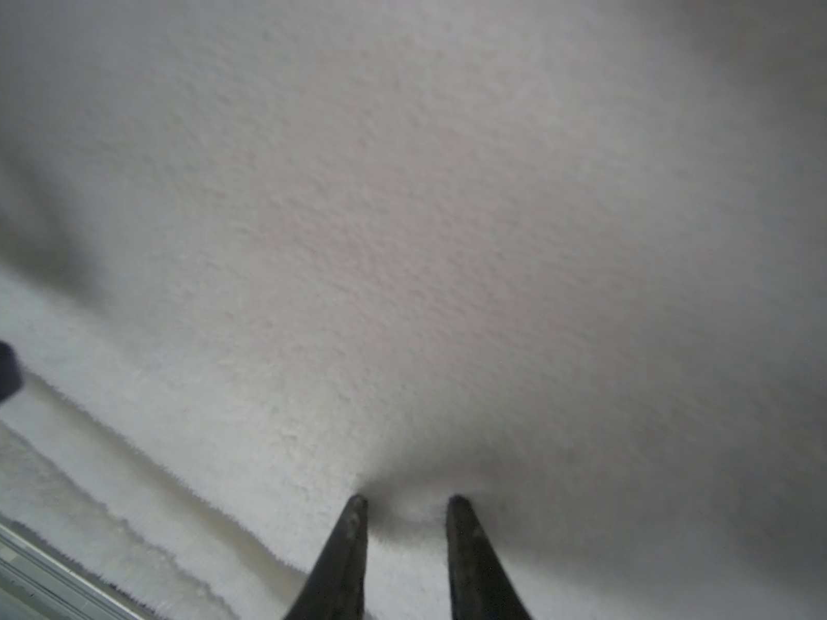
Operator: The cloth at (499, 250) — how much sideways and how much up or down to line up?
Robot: Right by 0.019 m / up by 0.068 m
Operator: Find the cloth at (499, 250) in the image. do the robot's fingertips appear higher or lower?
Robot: Lower
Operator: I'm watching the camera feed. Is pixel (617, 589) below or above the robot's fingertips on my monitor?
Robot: Below
